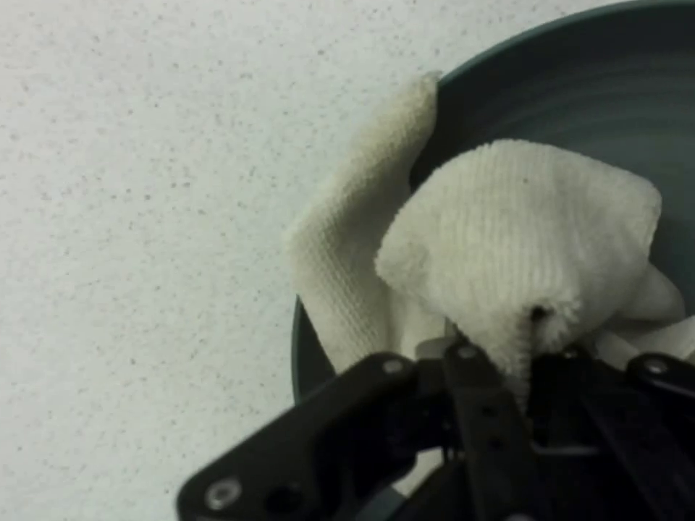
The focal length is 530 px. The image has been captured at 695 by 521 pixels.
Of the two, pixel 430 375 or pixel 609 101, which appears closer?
pixel 430 375

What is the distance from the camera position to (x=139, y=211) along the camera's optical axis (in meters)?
0.254

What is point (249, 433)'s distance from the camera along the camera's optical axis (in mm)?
258

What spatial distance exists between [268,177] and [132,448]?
157 millimetres

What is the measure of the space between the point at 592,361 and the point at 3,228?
0.912 ft

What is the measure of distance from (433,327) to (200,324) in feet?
0.430

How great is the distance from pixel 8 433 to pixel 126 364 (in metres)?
0.088

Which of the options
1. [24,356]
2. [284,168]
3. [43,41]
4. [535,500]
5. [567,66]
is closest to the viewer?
[535,500]

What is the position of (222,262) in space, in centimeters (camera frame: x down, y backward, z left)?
(0.1, -24.7, 5.7)

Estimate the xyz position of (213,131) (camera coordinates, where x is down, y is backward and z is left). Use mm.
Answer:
(-57, -238, 58)

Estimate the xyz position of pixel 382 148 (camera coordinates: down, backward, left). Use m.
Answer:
(-0.040, -0.190, -0.013)

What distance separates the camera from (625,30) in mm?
159

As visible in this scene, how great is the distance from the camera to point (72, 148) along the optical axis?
0.258m

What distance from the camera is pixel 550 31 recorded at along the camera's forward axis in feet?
0.532

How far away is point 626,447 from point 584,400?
14 mm

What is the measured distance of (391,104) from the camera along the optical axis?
7.71 inches

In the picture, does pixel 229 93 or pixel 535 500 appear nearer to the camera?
pixel 535 500

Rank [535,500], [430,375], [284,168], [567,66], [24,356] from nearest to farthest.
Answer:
[535,500]
[430,375]
[567,66]
[284,168]
[24,356]

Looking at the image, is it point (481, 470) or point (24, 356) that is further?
point (24, 356)

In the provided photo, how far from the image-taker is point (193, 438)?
0.875 ft

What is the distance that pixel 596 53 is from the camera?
0.553ft

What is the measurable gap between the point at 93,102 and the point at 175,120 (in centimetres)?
4.2

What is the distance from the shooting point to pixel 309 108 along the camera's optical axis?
0.736 ft
